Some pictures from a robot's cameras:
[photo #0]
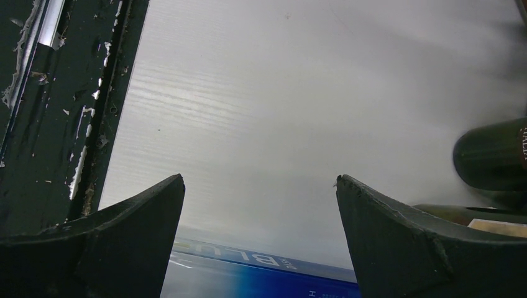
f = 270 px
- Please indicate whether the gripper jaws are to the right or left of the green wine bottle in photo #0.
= left
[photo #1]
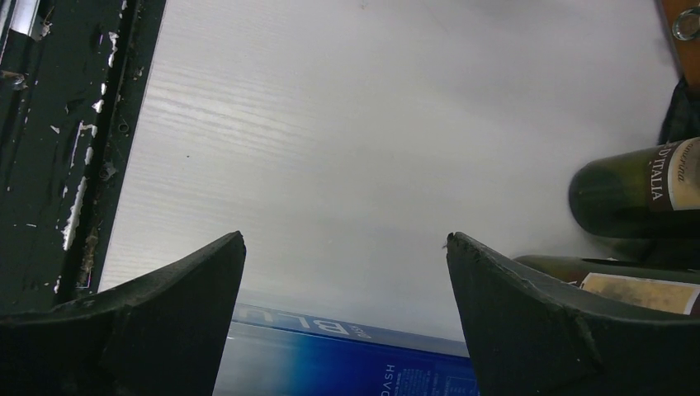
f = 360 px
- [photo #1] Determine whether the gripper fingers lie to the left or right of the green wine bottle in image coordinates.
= left
